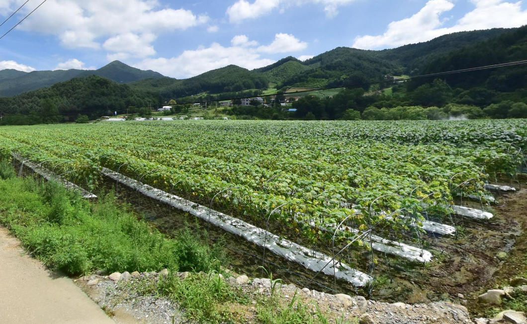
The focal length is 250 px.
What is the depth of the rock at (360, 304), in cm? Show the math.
Edge pixels: (357, 296), (365, 312)
Real span: about 26.2 cm
Apparent span = sqrt((365 - 357)^2 + (312 - 296)^2) = 18 px
Depth = focal length * real span / apparent span = 250 * 26.2 / 18 = 363.9 cm
